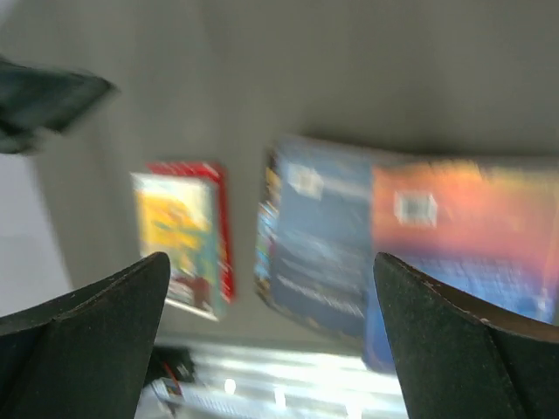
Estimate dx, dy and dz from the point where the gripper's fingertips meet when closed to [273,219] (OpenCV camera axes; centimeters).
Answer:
(-0.3, -1.2, 24.1)

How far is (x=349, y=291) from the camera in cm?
35.9

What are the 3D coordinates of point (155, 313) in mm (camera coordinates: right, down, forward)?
(-48, 39, 131)

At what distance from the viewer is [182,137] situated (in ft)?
1.567

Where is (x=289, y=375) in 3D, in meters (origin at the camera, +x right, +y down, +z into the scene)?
(0.014, 0.229, 0.478)

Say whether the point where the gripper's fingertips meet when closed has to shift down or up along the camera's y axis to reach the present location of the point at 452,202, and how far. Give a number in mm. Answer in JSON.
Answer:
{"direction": "up", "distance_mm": 29}

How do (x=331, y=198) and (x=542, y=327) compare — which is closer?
(x=542, y=327)

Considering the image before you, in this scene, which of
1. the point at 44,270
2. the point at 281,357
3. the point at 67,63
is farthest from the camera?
the point at 44,270

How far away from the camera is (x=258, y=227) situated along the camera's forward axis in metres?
0.447

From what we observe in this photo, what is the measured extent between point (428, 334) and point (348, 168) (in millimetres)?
242

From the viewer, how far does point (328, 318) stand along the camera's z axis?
38.0 cm

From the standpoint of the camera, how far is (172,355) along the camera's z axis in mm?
612

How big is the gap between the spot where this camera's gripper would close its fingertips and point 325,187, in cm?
20.4

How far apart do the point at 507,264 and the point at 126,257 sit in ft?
1.935

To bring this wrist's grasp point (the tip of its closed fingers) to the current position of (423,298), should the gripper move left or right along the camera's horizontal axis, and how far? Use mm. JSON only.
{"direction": "right", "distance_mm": 46}

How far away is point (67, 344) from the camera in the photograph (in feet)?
0.249

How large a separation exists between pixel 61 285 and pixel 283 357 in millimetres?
624

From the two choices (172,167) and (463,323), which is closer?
(463,323)

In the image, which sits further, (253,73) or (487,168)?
(253,73)

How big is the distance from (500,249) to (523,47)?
15.9 centimetres

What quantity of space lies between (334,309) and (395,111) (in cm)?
21.4

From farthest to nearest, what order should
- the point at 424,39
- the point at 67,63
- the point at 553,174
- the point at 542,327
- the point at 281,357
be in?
the point at 67,63
the point at 281,357
the point at 424,39
the point at 553,174
the point at 542,327

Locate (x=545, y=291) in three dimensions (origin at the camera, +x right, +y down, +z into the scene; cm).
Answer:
(21.0, 6.2, 26.7)

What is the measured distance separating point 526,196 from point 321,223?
175 mm

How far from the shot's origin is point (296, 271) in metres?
0.384

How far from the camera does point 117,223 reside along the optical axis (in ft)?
2.024

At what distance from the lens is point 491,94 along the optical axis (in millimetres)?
281
